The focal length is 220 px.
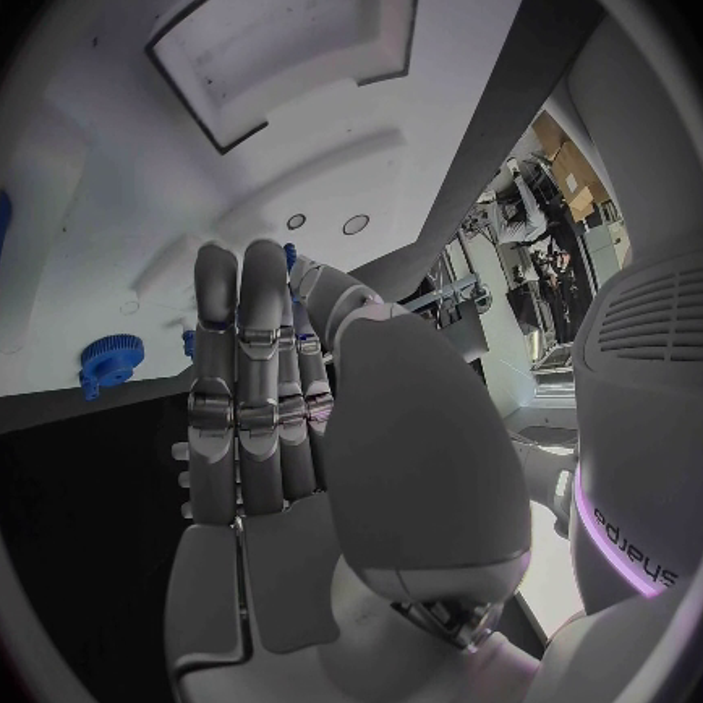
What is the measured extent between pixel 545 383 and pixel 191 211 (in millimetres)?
4115

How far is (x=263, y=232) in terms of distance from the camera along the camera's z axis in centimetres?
12.0

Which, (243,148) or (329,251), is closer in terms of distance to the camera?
(243,148)

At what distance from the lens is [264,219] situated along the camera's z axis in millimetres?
110

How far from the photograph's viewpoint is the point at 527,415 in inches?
104.67

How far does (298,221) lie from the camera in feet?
0.415

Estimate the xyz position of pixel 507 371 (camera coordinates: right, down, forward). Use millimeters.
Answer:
(2516, 241, 2975)

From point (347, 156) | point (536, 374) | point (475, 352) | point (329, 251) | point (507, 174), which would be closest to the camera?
point (347, 156)

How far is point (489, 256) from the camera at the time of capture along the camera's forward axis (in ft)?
9.361

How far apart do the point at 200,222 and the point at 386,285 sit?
359mm

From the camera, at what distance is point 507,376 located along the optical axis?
2.982 m

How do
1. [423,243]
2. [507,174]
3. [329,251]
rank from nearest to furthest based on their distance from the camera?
[329,251]
[423,243]
[507,174]

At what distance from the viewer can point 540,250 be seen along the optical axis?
1.942m

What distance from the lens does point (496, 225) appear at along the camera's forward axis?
197.2cm

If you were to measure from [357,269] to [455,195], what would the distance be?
0.136 metres

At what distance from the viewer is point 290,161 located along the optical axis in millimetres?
88

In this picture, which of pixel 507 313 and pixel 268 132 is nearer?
pixel 268 132

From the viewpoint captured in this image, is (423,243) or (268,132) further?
(423,243)

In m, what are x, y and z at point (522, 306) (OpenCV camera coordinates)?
(2.472, -0.541, 2.571)

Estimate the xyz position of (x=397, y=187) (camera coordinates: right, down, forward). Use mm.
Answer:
(32, -93, 136)

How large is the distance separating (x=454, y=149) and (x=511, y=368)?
379.3 centimetres

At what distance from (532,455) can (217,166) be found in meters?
0.570
